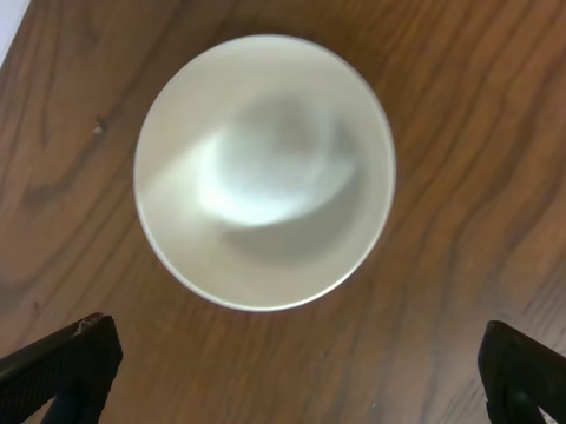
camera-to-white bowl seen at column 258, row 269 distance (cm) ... 19.7
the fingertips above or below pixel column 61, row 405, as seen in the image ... above
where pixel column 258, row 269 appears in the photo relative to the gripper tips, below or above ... above
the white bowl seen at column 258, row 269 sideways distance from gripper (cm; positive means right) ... -1.8
